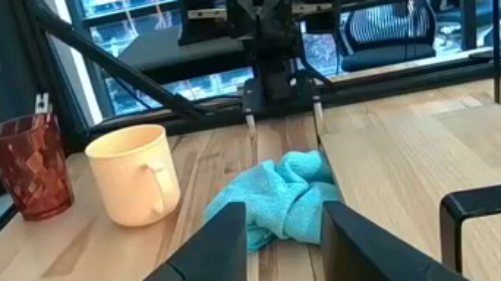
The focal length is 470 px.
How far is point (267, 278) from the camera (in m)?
0.385
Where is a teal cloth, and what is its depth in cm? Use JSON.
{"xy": [283, 190], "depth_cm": 43.1}
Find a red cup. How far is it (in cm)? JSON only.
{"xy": [19, 141], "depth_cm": 54.9}
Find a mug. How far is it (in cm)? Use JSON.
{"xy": [129, 154], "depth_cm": 46.7}
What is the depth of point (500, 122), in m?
0.481
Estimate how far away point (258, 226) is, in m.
0.429
